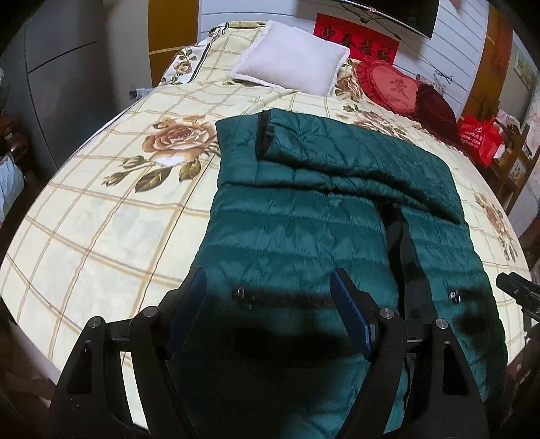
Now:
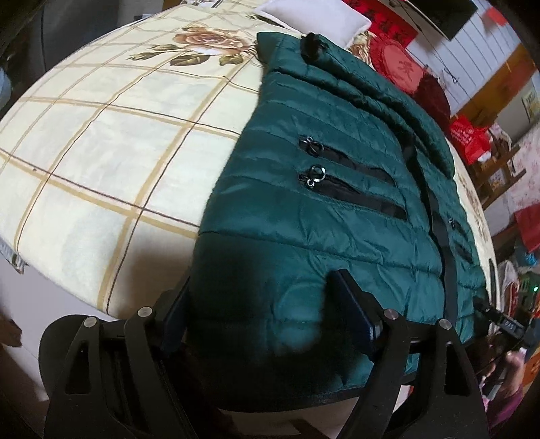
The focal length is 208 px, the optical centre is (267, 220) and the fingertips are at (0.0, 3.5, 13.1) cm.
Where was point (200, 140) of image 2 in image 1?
[156, 295]
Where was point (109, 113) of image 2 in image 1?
[90, 263]
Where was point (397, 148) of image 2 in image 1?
[377, 235]
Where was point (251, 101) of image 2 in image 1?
[200, 234]
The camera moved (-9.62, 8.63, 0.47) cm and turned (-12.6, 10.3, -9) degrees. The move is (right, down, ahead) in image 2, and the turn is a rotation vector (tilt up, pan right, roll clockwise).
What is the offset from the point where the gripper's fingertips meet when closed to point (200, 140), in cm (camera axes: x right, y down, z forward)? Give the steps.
Same point in image 1: (156, 295)
Lens distortion: too large to triangulate
Estimated depth: about 16.5 cm
Right of the camera: about -5.8 cm
Down from the camera: about -7.0 cm
Offset = (right, down, depth) - fingertips = (-5.8, -7.0, 16.5) - (0.0, 3.5, 13.1) = (-5.8, -10.5, 3.4) cm
Between the fingers? no
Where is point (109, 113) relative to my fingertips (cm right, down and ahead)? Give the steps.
Same point in image 1: (90, 263)
Lens distortion: too large to triangulate
Estimated depth: about 14.4 cm
Right of the camera: about -16.0 cm
Down from the camera: about -10.8 cm
Offset = (right, down, depth) - fingertips = (-16.0, -10.8, 14.4) - (0.0, 3.5, 13.1) = (-16.0, -14.3, 1.3) cm
Between the fingers? no
